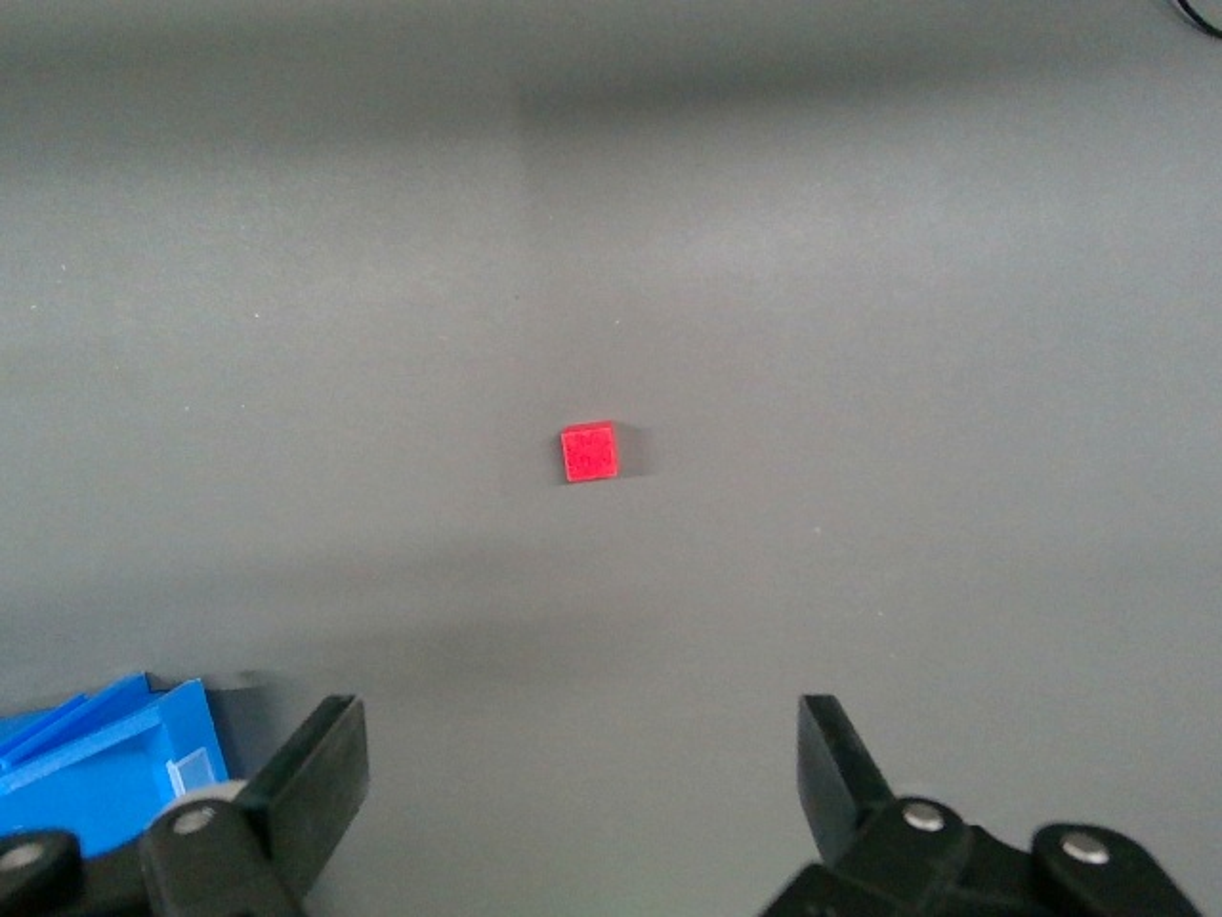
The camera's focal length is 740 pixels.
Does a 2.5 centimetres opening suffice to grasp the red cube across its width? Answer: no
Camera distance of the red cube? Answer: 55.9 centimetres
